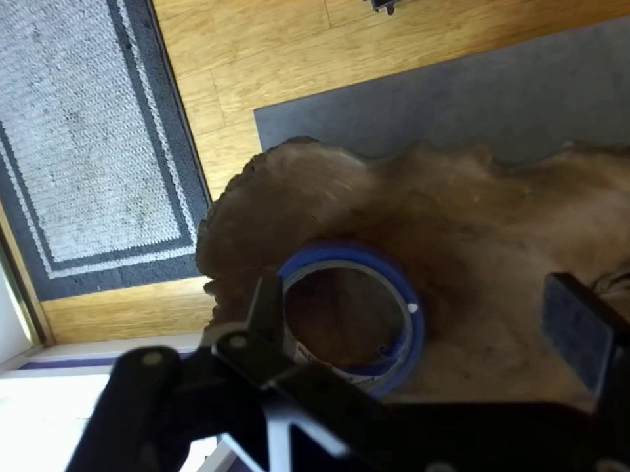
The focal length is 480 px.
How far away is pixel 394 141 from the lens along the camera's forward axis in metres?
0.303

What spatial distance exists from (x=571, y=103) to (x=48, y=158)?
5.189ft

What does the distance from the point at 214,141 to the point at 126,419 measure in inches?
48.64

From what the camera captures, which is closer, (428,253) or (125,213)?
(428,253)

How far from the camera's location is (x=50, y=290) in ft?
5.523

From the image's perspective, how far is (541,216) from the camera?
0.243 meters

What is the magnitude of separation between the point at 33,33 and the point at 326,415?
5.369 ft

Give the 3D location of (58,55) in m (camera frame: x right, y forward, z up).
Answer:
(-0.724, 1.371, 0.510)

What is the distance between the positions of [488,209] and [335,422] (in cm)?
20.0

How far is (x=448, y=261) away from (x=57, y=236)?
1617 mm

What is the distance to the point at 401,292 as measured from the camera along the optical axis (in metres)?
0.261

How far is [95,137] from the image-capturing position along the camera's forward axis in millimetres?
1415

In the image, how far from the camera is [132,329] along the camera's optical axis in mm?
1598

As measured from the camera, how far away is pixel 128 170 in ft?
4.614

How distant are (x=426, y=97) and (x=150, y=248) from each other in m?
1.311

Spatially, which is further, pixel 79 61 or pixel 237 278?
pixel 79 61

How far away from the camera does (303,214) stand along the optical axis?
0.914 feet

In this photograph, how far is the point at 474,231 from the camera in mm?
256

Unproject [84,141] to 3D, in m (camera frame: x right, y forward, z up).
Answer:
(-0.678, 1.433, 0.278)

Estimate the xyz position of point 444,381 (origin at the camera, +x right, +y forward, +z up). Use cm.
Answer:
(7.5, 27.9, -8.5)

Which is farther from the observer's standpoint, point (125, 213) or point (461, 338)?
point (125, 213)
